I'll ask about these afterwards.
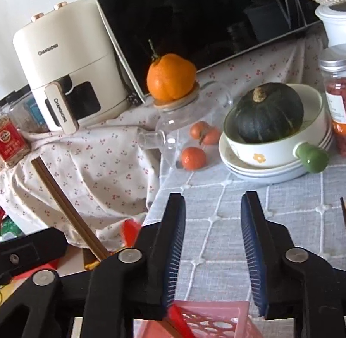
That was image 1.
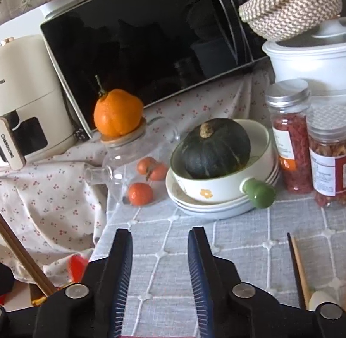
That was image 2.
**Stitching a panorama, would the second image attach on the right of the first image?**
yes

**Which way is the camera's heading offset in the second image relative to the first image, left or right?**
right

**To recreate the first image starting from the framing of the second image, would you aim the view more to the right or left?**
left

